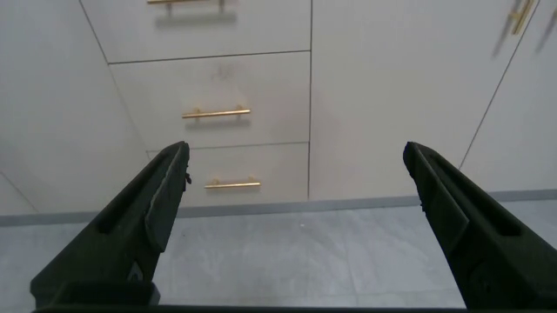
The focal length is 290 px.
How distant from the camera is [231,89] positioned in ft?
2.091

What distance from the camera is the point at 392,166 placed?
82.0cm

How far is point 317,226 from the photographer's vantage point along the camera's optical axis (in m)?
0.858

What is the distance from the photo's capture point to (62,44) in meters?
0.568

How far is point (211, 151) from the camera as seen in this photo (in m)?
0.770

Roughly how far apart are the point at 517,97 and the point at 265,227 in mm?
721

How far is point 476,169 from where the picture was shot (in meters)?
0.824

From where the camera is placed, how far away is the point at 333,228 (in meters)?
0.851

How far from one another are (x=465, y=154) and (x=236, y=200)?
2.217 feet

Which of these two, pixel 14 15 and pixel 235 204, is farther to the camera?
pixel 235 204

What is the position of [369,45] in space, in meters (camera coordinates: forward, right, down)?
(0.573, 0.188, -0.221)

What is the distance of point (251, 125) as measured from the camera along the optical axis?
0.708 meters

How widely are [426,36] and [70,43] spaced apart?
2.334ft

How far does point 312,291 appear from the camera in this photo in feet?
2.353

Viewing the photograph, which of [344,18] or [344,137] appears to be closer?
[344,18]

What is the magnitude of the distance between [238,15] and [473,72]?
511mm

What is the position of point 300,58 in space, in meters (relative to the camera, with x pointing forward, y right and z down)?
(0.590, 0.050, -0.200)

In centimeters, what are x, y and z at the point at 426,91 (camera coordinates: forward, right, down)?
(64.5, 34.1, -14.4)

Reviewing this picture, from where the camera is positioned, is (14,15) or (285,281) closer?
(14,15)

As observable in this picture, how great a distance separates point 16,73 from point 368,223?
956 mm

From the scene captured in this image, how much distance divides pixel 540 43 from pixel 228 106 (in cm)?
66.1
